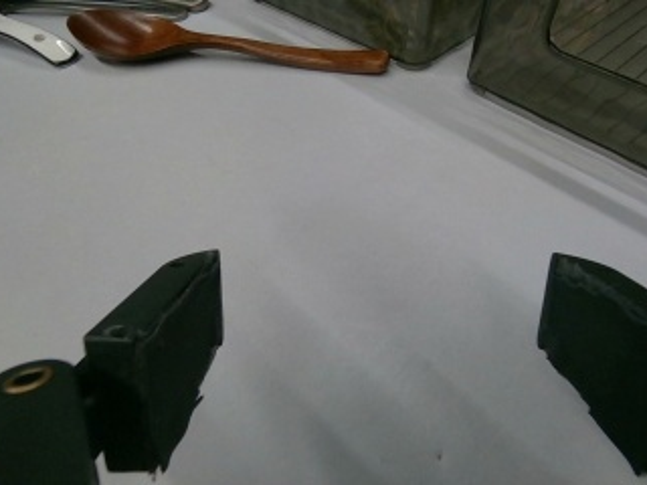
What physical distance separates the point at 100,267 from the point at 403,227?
110 mm

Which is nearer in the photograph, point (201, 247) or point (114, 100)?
point (201, 247)

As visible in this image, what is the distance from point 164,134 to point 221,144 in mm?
30

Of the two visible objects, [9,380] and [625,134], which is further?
[625,134]

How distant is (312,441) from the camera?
11.6cm

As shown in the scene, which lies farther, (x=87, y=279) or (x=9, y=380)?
(x=87, y=279)

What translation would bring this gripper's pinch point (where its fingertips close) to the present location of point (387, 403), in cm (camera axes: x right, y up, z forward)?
(0.5, -3.8, 0.9)

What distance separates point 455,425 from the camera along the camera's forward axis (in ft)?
0.379

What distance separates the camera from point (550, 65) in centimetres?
17.2

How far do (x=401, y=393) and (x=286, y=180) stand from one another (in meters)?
0.096

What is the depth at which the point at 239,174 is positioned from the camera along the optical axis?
0.606 feet

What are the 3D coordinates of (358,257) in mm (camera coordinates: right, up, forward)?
(12, -5, 153)

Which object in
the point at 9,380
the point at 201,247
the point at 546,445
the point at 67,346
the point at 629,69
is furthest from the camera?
the point at 629,69

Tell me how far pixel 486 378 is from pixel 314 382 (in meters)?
0.049

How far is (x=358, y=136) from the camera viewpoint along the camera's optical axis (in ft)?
0.638

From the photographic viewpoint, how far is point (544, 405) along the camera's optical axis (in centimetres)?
11.7

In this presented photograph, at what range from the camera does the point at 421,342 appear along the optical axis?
0.131 metres

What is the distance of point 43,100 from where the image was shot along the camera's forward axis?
235 millimetres

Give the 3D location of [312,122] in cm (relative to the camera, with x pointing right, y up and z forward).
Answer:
(-0.5, 5.6, 20.4)

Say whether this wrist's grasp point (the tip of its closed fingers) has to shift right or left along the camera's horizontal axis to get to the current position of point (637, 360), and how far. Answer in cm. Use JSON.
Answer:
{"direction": "right", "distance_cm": 3.9}

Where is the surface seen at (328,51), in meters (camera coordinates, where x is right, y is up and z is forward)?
(0.003, 0.100, 0.230)

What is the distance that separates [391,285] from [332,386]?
0.039 m

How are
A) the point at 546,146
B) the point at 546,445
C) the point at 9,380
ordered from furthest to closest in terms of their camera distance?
1. the point at 546,146
2. the point at 546,445
3. the point at 9,380

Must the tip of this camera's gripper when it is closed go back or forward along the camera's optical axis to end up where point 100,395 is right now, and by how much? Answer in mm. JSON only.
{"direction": "back", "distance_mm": 51}

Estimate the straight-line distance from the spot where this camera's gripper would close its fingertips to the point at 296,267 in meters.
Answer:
0.046

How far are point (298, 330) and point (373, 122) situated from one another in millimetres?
108

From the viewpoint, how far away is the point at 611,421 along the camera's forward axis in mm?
77
